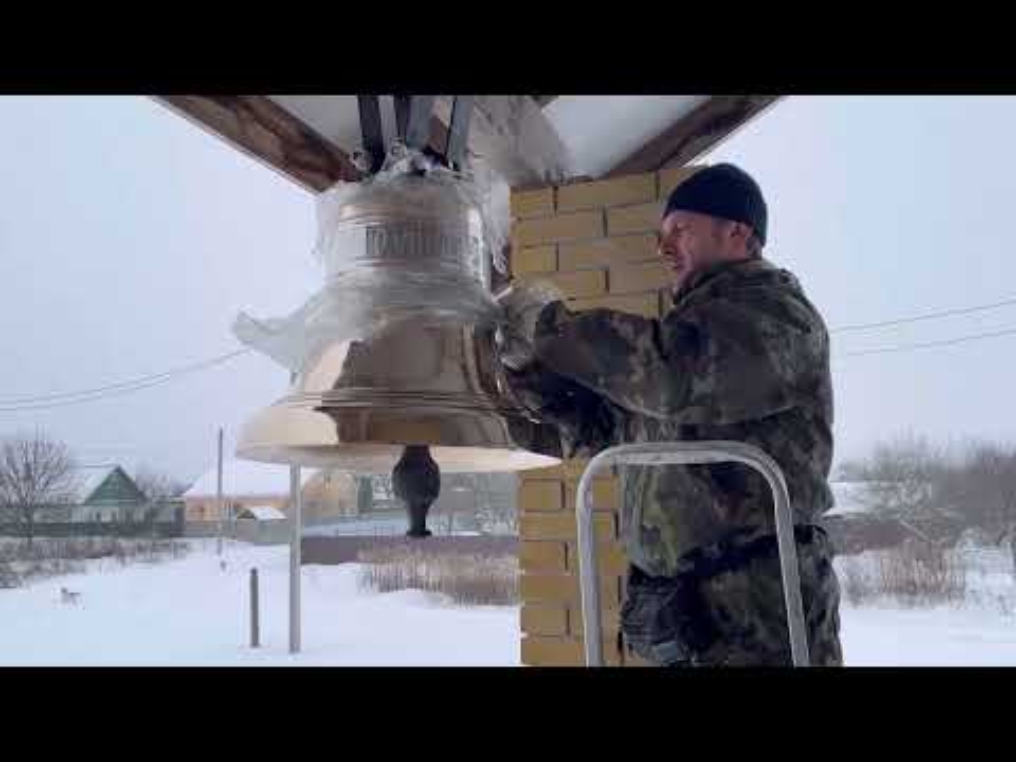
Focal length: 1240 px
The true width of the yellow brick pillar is 1.4 feet.
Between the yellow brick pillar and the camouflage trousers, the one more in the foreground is the camouflage trousers.
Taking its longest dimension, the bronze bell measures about 2.1 feet.
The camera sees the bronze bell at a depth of 7.3 feet.
